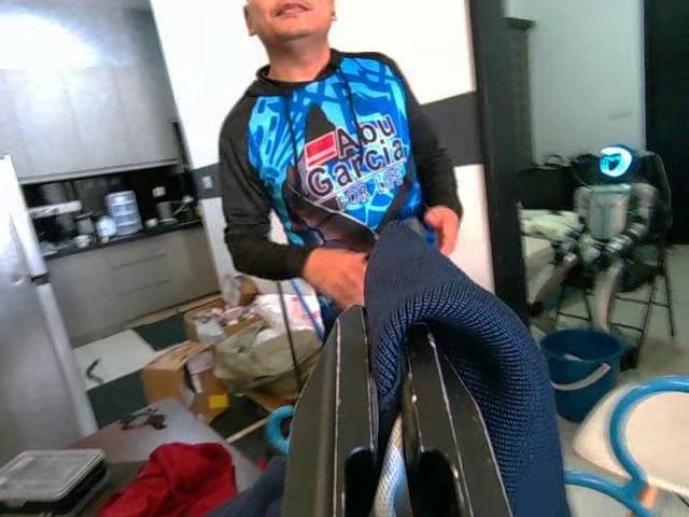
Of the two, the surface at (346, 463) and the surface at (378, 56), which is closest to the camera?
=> The surface at (346, 463) is nearer the lens.
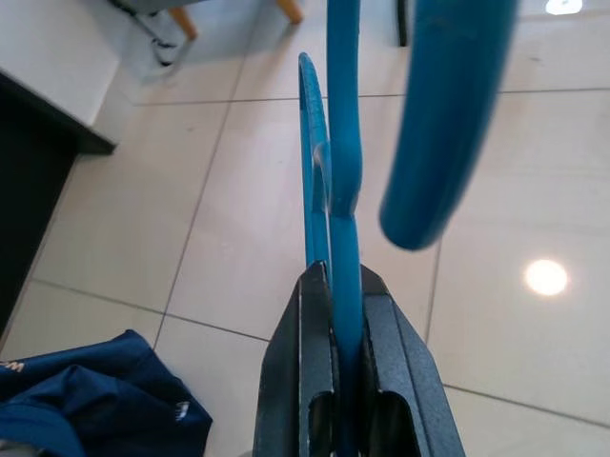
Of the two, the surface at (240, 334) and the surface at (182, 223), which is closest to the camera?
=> The surface at (240, 334) is nearer the lens.
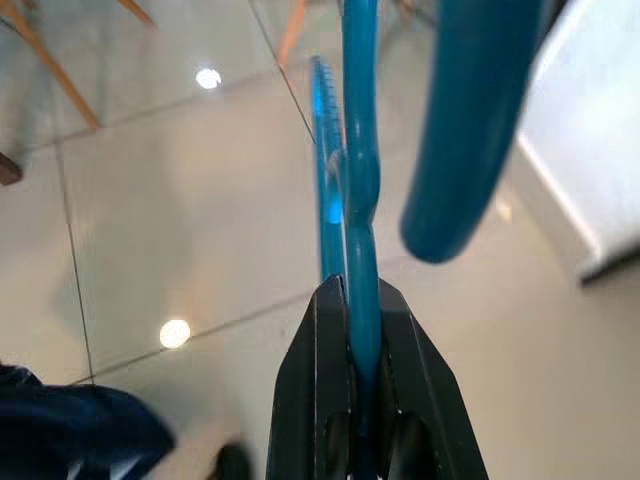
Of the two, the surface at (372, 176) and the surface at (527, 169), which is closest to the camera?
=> The surface at (372, 176) is nearer the lens.
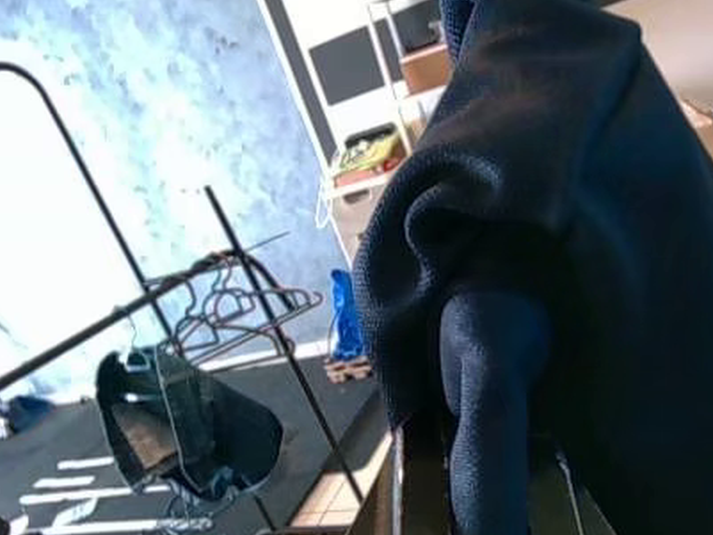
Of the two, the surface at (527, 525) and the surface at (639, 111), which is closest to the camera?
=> The surface at (527, 525) is nearer the lens.
